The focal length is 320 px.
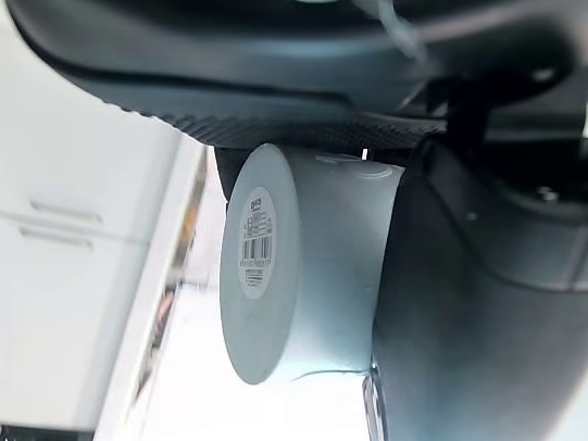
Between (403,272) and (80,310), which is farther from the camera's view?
(80,310)

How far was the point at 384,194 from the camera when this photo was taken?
0.258 ft

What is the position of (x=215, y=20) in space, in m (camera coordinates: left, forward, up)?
(0.011, 0.046, 0.027)

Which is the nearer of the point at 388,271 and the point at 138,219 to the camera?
the point at 388,271

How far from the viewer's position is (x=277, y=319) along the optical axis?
0.073 meters

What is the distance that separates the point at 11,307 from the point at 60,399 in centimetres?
21.0

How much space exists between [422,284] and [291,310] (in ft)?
0.091

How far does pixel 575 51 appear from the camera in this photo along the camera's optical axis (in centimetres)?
4.3

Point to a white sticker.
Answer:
(254, 242)

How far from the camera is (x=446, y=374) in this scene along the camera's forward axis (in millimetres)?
53

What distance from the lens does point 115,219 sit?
730mm

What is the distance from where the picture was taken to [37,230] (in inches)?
27.40

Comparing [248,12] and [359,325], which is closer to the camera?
[248,12]

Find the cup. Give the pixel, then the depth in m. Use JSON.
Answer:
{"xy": [334, 266], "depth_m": 0.070}

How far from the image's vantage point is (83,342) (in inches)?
27.25

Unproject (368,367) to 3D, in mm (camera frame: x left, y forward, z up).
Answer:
(-17, 70, -33)

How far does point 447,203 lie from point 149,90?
0.177 ft

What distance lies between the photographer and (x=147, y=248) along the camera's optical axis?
0.733 meters
